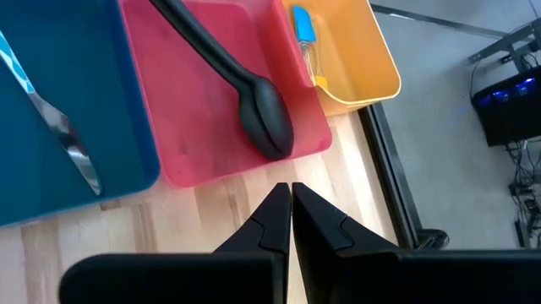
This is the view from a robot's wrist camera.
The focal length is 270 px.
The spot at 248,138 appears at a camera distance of 33.8 centimetres.
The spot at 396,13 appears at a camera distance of 224.0 centimetres.
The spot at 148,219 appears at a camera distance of 26.8 centimetres.
